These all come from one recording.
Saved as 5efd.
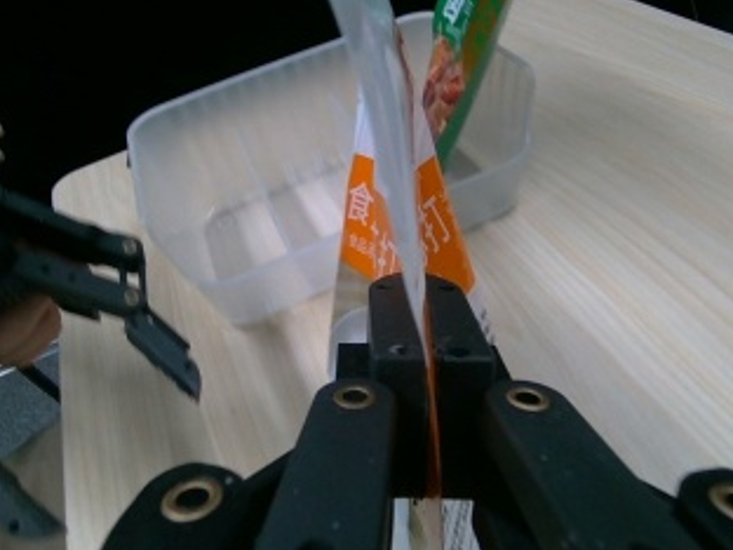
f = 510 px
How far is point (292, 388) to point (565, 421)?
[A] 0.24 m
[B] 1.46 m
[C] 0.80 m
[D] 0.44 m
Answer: [A]
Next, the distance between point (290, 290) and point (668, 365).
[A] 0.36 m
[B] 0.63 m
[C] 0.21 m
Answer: [C]
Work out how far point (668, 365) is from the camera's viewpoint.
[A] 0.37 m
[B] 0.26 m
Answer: [B]
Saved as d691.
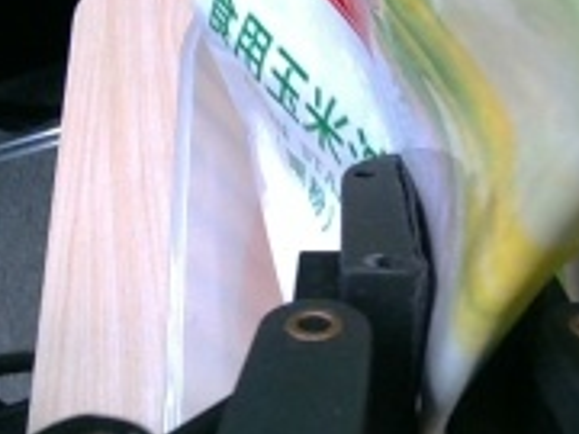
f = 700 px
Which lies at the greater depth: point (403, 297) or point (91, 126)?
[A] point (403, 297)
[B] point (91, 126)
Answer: [B]
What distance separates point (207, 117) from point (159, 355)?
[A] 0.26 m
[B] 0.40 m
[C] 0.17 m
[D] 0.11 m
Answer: [D]
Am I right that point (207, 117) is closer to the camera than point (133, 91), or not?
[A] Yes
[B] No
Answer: [A]
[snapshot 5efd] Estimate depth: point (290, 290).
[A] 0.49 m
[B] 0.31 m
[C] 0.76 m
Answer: [B]
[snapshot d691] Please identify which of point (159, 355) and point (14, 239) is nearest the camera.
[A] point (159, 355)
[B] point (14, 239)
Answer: [A]
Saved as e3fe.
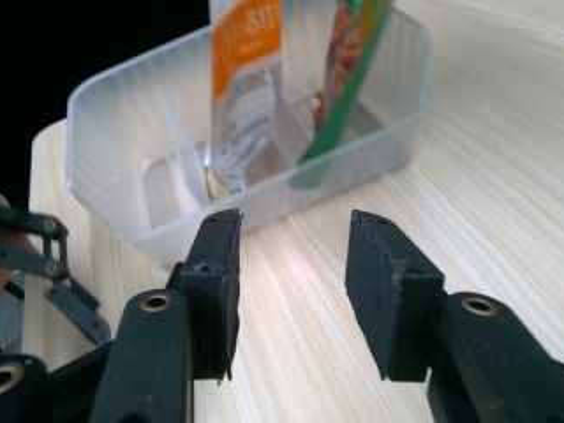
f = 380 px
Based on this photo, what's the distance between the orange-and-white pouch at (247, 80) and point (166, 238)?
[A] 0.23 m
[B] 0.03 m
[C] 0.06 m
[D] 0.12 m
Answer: [D]
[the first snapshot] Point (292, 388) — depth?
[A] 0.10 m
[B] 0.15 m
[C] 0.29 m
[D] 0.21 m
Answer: [C]
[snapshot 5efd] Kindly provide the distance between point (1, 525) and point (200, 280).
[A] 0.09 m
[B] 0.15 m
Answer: [B]
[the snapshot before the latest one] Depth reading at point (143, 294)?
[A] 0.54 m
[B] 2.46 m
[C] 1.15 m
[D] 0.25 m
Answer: [D]
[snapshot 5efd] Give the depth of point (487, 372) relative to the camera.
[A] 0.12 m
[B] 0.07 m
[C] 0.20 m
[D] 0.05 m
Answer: [B]
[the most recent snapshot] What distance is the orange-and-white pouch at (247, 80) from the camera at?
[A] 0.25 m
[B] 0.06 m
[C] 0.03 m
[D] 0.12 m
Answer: [A]
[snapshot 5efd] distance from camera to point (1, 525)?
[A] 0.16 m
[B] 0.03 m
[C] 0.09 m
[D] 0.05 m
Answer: [A]
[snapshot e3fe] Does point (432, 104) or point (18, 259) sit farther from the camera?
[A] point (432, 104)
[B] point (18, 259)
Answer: [A]
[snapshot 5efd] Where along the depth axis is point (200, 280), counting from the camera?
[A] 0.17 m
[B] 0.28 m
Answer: [B]
